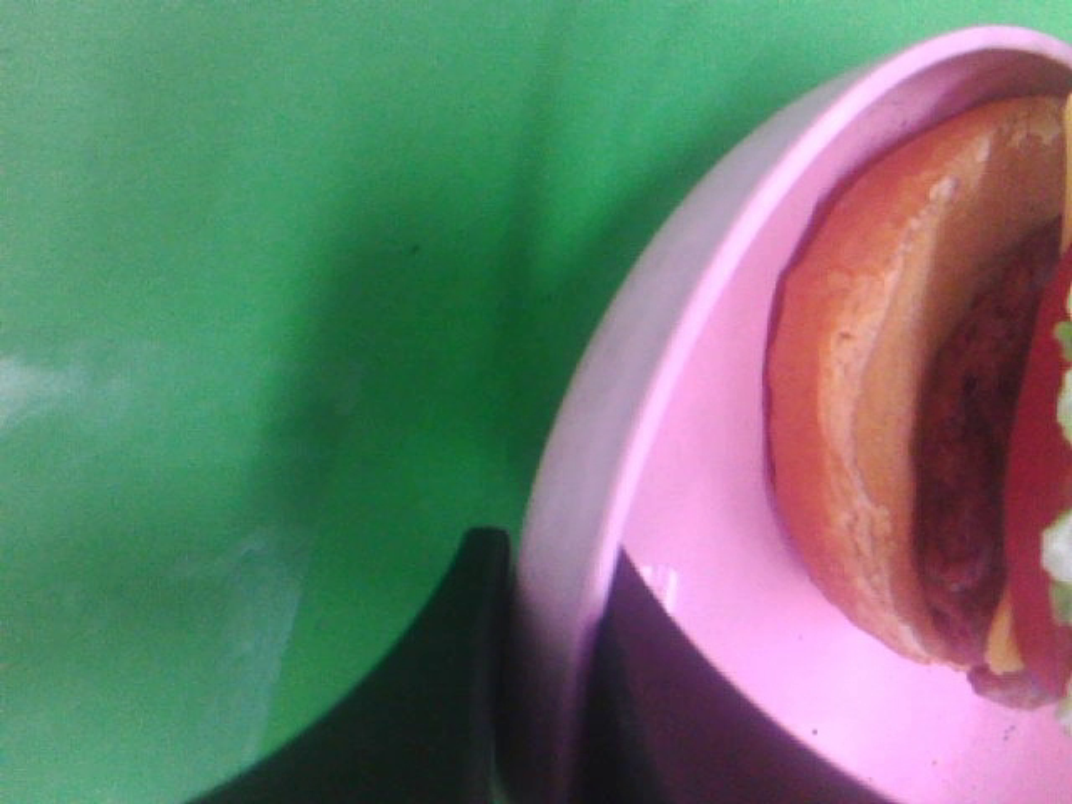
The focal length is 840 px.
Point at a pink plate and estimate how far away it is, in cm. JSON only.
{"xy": [706, 501], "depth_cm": 14.1}
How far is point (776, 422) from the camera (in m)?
0.142
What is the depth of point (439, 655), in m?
0.082
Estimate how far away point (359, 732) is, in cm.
6.8
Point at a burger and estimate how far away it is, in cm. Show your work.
Position in the image: (915, 421)
Edge pixels: (918, 134), (918, 660)
Apparent size = 660 - 134 = 526 px
Physical size ~ 8.5 cm
Distance = focal length * physical size / apparent size = 840 * 8.5 / 526 = 13.6 cm
